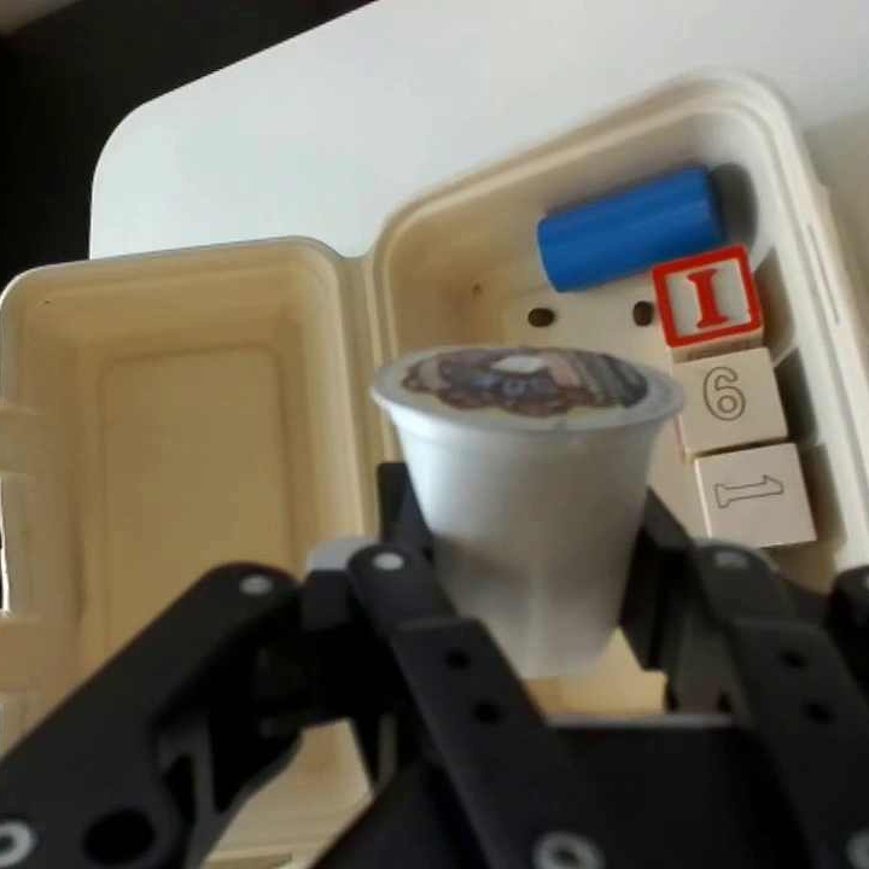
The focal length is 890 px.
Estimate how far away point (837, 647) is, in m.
0.110
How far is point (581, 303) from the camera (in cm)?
34.7
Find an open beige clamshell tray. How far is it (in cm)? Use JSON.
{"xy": [191, 436], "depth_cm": 37.2}
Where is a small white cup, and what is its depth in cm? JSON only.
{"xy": [547, 513], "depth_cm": 13.2}
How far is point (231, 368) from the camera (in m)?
0.379
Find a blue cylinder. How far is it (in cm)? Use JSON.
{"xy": [631, 229], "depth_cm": 31.3}
